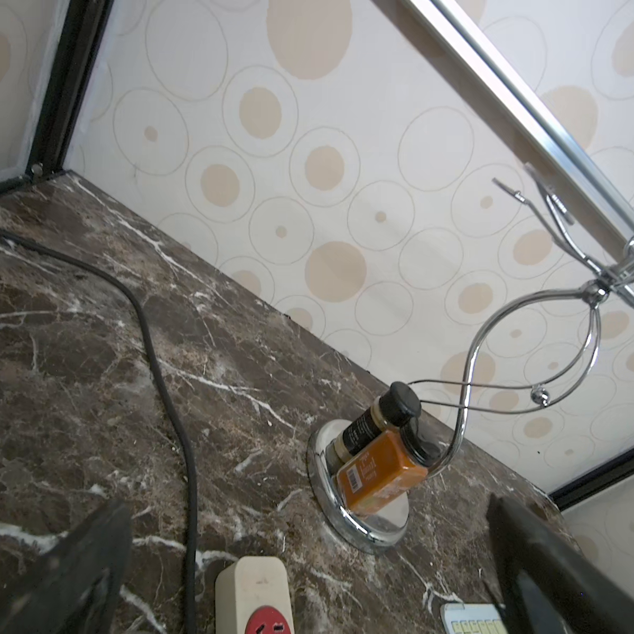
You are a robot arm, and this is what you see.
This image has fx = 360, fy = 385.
> I need to line up with the cream power strip at (253, 588). How far sideways? (in centimetres) No need to be exact. Tell me briefly.
4 cm to the left or so.
> Looking at the wrist camera feed, what's the up/down separation between the cream power strip at (253, 588) and the gripper's pointing line? (in centimetres) No need to be exact. Tell me briefly.
Approximately 19 cm down.
> to reach the orange spice bottle at (387, 469) do the jaws go right? Answer yes or no.
yes
> how far forward must the claw go to be level with the orange spice bottle at (387, 469)
(in centimetres) No need to be exact. Tell me briefly.
The orange spice bottle at (387, 469) is 18 cm ahead.
